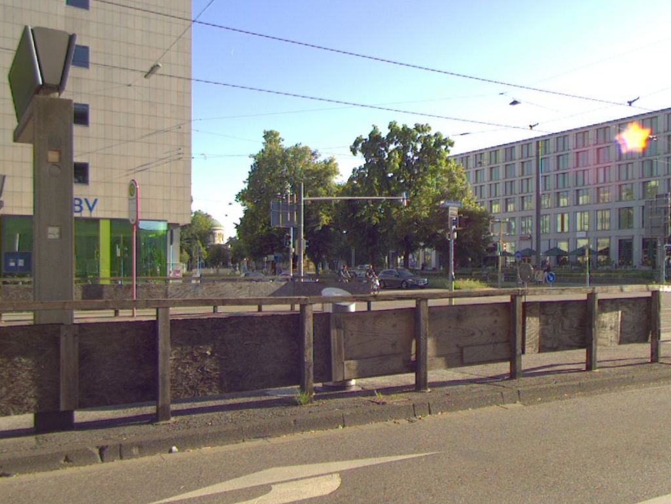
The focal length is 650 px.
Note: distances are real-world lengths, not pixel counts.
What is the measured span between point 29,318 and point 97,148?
117ft

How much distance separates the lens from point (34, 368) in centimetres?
508

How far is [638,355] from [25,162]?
332 inches

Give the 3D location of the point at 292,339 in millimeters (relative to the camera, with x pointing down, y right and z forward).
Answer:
(820, -425, 6323)

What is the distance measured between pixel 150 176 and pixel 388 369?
116ft

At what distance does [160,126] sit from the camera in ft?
132

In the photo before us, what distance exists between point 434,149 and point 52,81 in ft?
214

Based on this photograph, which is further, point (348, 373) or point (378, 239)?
point (378, 239)

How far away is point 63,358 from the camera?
17.1ft

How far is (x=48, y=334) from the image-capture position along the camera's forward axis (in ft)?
17.0

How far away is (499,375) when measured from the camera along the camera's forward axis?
777 centimetres

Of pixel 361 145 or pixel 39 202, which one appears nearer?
pixel 39 202

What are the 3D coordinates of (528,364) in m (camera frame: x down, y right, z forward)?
(1.46, 2.60, 8.76)

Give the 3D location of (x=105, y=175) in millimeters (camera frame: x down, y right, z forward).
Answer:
(-4383, -13734, 38480)

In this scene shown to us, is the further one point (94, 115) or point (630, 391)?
point (94, 115)

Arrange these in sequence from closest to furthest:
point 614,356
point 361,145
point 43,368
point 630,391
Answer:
point 43,368 → point 630,391 → point 614,356 → point 361,145

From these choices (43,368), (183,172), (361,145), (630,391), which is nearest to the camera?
(43,368)

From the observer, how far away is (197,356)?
19.1 ft

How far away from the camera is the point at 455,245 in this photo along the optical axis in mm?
62715

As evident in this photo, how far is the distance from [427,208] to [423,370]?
53.4 metres

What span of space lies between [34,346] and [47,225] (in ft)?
3.15

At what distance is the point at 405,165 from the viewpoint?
2747 inches

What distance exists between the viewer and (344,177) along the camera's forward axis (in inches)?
3118
